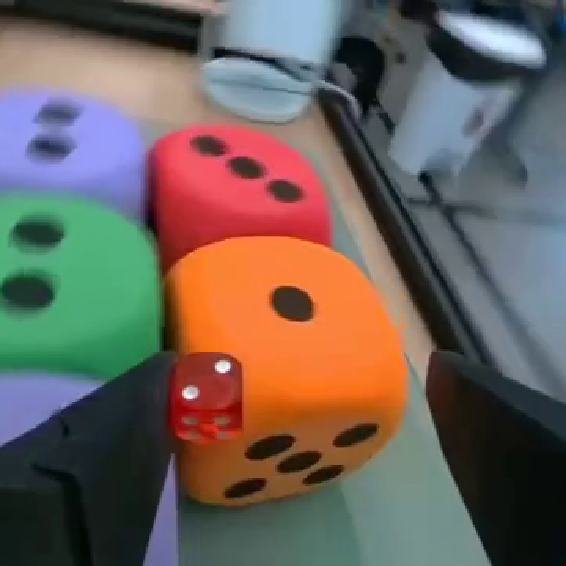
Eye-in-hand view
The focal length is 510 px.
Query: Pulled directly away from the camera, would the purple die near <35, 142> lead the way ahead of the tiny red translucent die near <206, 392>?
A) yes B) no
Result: A
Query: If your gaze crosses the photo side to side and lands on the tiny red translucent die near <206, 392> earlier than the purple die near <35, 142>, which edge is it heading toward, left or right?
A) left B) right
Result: A
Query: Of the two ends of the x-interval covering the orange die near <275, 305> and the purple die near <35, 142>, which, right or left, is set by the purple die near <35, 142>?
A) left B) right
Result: A
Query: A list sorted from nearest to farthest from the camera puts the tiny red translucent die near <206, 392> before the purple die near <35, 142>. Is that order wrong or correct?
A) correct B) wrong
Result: A
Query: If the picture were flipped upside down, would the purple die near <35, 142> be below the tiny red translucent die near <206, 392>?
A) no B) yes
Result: B
